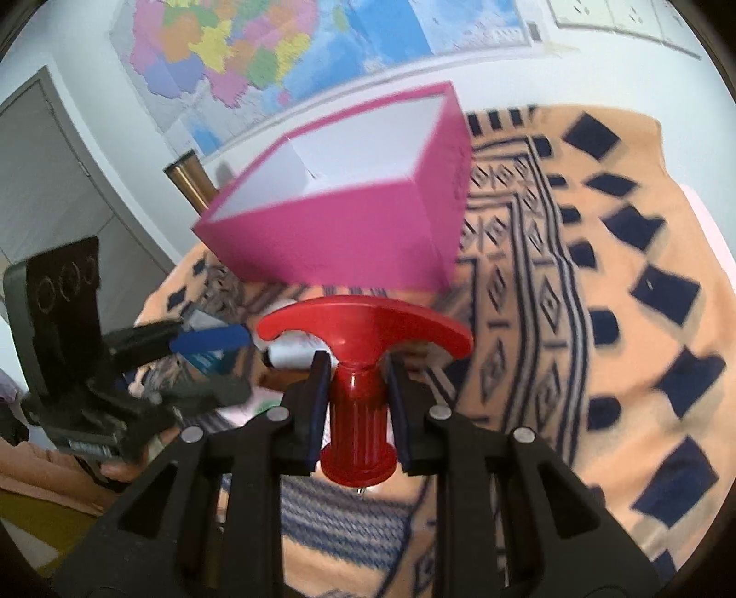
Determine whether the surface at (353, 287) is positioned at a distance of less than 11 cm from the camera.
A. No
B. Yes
A
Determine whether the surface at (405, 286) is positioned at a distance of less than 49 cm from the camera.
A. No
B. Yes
B
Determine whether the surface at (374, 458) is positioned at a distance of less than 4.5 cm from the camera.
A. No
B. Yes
A
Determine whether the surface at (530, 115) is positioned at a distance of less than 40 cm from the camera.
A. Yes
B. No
A
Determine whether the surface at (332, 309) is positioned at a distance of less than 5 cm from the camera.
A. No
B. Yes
A
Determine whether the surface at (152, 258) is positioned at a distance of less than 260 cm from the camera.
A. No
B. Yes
B
